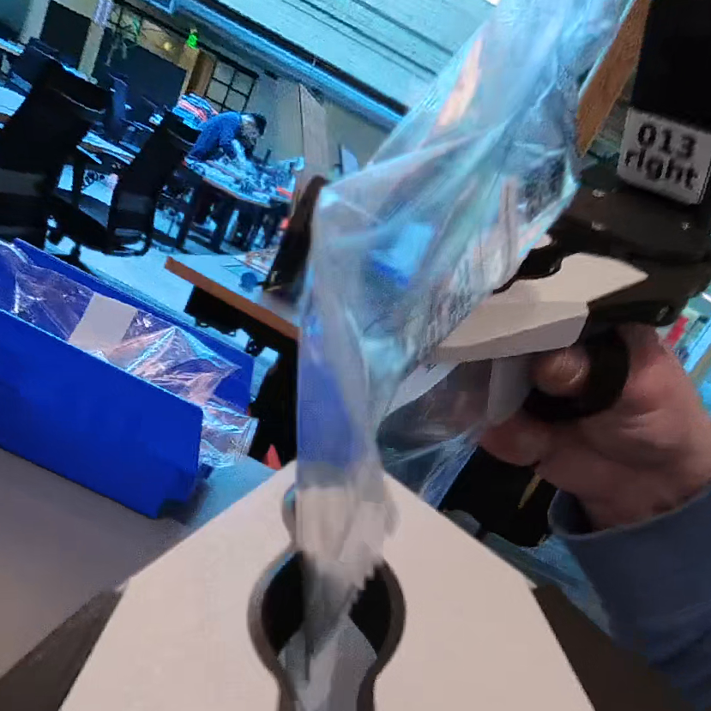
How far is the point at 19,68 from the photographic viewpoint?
212.64 inches

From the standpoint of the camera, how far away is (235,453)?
0.549m

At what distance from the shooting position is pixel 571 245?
301mm

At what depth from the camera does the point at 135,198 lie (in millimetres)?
3455

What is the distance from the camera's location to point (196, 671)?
0.074 m
